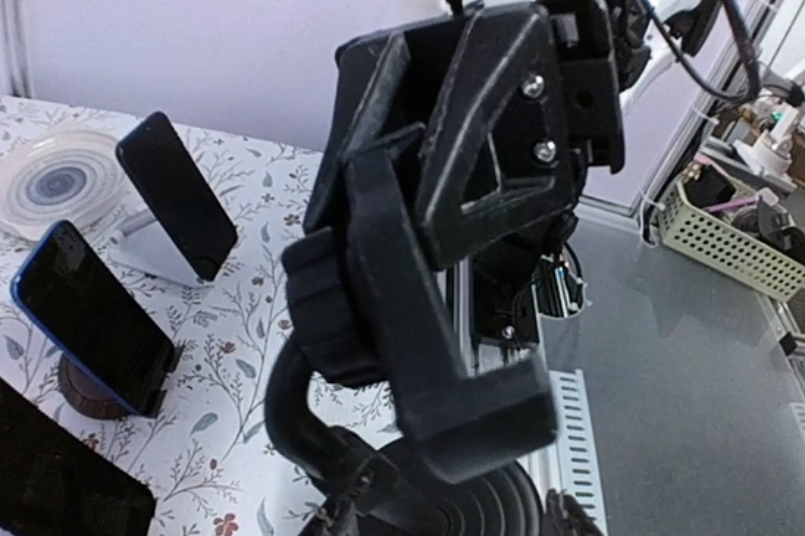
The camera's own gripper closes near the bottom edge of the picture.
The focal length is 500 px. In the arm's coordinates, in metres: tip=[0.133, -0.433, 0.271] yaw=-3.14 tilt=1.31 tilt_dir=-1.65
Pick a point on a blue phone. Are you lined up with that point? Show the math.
Blue phone: pixel (66, 291)
Where the gripper would land if it went straight down: (450, 516)
Offset right in the image: about -0.215 m
Offset up in the image: about 0.145 m
Image right, in the arm's axes = (cos(yaw), sin(yaw)) = (cos(-3.14), sin(-3.14)) = (-1.000, -0.002)
Image up, in the arm's axes = (-sin(yaw), cos(yaw)) = (0.002, -1.000)
Move = offset right * image right + offset up * image up = -0.215 * (-1.000, -0.002) + 0.145 * (0.002, -1.000) = (0.215, -0.145) m
Goal = tip + move = (0.133, -0.433) + (0.215, -0.145) = (0.348, -0.578) m
Length of the move = sqrt(0.215^2 + (-0.145)^2) = 0.259 m
Lined up (within 0.02 m)? 0.259 >= 0.02, so no
